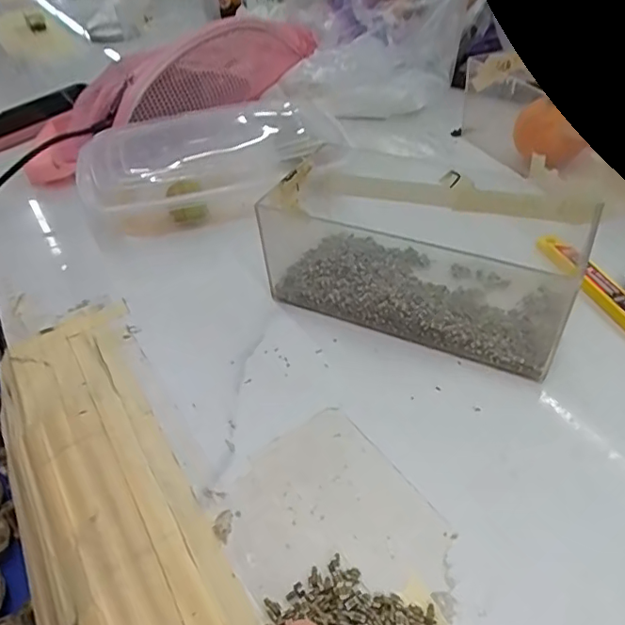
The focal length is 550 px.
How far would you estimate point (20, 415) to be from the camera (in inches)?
12.17

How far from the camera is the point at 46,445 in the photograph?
0.282m

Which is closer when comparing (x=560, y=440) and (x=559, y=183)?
(x=560, y=440)

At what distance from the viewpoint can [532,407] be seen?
287 mm

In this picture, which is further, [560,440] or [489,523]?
[560,440]

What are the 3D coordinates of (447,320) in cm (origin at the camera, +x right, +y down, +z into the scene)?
(7.7, 0.5, 31.6)

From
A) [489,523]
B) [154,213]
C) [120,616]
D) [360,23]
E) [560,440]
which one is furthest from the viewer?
[360,23]

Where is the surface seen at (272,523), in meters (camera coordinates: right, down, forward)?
(-0.018, 0.095, 0.249)

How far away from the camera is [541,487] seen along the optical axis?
0.834 feet

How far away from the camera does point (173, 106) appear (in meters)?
0.533

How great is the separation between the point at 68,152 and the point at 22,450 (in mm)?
306

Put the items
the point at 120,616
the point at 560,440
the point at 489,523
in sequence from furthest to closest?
the point at 560,440, the point at 489,523, the point at 120,616

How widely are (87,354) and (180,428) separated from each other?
87mm

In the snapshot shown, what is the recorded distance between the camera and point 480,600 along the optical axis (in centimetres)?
21.8

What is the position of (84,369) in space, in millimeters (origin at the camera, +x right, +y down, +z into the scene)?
(-133, 33, 323)

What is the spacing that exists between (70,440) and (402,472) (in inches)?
6.62

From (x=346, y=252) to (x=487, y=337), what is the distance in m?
0.109

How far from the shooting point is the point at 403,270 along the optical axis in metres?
0.357

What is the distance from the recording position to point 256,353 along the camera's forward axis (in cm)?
32.9

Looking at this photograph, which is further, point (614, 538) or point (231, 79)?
point (231, 79)

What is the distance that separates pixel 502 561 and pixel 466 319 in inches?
5.43

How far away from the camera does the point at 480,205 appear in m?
0.345

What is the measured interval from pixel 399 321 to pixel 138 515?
0.172 m
